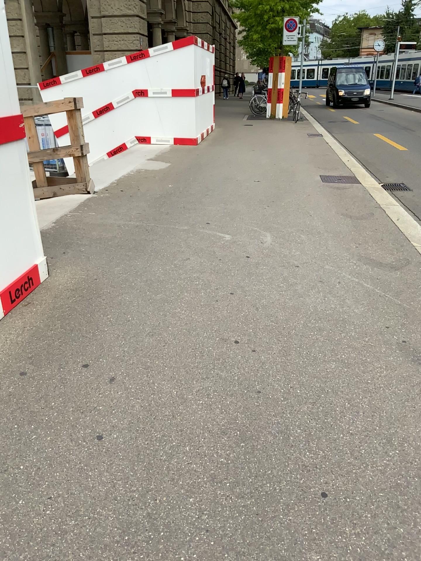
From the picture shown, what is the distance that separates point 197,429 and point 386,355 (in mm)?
1171

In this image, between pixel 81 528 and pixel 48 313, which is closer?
pixel 81 528

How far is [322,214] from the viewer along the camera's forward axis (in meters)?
4.97

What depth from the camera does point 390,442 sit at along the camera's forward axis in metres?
1.91

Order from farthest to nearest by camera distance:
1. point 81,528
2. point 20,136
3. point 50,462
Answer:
1. point 20,136
2. point 50,462
3. point 81,528

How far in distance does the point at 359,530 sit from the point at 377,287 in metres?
2.08

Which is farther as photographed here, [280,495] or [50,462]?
[50,462]

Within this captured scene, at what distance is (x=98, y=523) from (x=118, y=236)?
3028 millimetres

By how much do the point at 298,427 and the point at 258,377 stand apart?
1.26 feet

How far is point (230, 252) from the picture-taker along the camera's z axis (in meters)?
3.94

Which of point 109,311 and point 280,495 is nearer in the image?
point 280,495

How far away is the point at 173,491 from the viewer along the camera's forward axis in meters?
1.67

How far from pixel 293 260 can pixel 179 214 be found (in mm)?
1617

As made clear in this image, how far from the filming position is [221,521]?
1.56 m

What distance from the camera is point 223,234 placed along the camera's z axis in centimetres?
436

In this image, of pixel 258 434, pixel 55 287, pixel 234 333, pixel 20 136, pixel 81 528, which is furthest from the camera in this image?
pixel 55 287

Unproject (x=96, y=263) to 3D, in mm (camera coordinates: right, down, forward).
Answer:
(-906, -125, 3670)

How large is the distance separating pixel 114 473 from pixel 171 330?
3.52 feet

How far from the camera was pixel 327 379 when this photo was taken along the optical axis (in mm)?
2307

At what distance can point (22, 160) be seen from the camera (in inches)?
118

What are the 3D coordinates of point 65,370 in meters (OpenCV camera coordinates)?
(-0.73, 0.46, 2.33)

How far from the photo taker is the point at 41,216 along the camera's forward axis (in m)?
4.80

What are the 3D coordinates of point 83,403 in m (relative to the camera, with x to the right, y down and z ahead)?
(-0.58, 0.56, 2.10)
